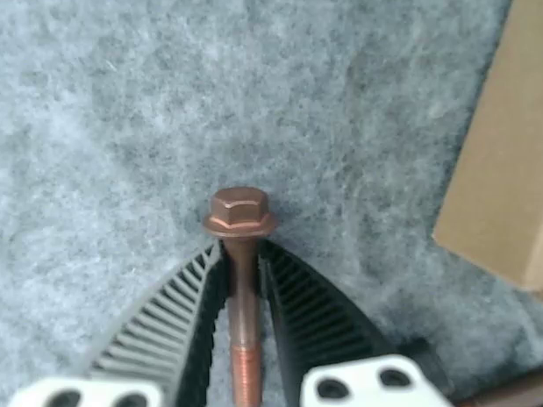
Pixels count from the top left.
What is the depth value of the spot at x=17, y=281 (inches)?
4.8 in.
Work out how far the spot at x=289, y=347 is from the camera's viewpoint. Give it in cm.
8.3 cm.
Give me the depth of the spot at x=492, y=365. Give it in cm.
13.0 cm.
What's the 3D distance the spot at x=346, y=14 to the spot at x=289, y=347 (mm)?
89 mm.
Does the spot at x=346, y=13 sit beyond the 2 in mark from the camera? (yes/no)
Yes.
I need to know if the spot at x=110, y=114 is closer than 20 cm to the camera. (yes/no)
Yes.
